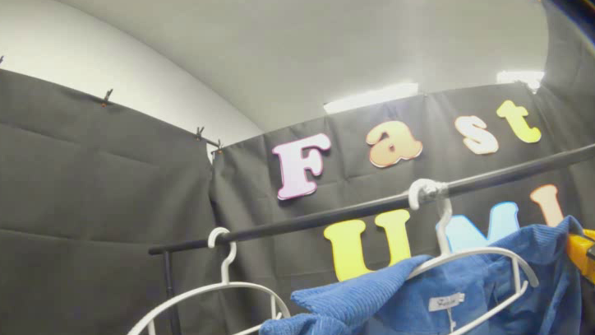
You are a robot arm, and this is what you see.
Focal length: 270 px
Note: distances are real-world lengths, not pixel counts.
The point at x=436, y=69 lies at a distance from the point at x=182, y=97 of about 2.60m.
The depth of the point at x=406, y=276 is 0.19m.
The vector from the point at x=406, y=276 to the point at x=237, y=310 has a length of 0.92m.
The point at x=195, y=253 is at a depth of 0.97m.
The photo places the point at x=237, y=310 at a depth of 0.87m.
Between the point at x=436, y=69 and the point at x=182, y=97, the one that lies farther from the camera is the point at x=436, y=69.
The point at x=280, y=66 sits 2.32m from the camera.
